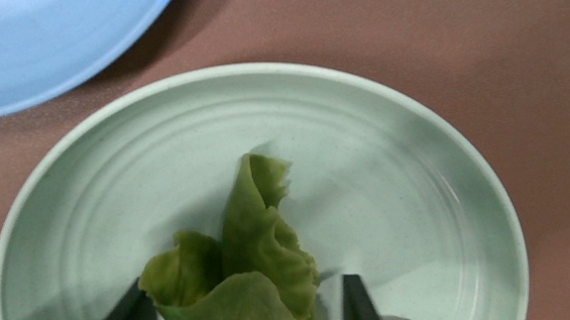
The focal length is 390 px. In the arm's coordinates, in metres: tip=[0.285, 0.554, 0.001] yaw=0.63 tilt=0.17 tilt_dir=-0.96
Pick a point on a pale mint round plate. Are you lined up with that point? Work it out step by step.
Pale mint round plate: pixel (395, 203)
Where the gripper would land: (249, 285)
Gap right in the image: about 0.057 m
Gap up in the image: about 0.040 m
Image right, in the arm's axes = (cos(yaw), sin(yaw)) = (cos(0.63), sin(0.63)) = (0.808, 0.589)
Image up, in the arm's axes = (-sin(yaw), cos(yaw)) = (-0.589, 0.808)
Move = gap right * image right + gap up * image up = 0.057 * (0.808, 0.589) + 0.040 * (-0.589, 0.808) = (0.022, 0.066) m
Goal = tip + move = (0.285, 0.554) + (0.022, 0.066) = (0.307, 0.620) m
Length of the move = sqrt(0.022^2 + 0.066^2) = 0.070 m
Lined up (within 0.02 m)? 0.070 >= 0.02, so no
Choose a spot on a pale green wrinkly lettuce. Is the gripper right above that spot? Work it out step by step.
Pale green wrinkly lettuce: pixel (234, 298)
Where the gripper would land: (249, 285)
Gap right in the image: about -0.003 m
Gap up in the image: about 0.020 m (measured parallel to the ground, though from here the point appears below the landing spot)
Image right, in the arm's axes = (cos(yaw), sin(yaw)) = (cos(0.63), sin(0.63)) = (0.808, 0.589)
Image up, in the arm's axes = (-sin(yaw), cos(yaw)) = (-0.589, 0.808)
Move = gap right * image right + gap up * image up = -0.003 * (0.808, 0.589) + 0.020 * (-0.589, 0.808) = (-0.014, 0.014) m
Goal = tip + move = (0.285, 0.554) + (-0.014, 0.014) = (0.271, 0.568) m
Length of the move = sqrt((-0.014)^2 + 0.014^2) = 0.01980 m
Lined up (within 0.02 m)? 0.01980 < 0.02, so yes
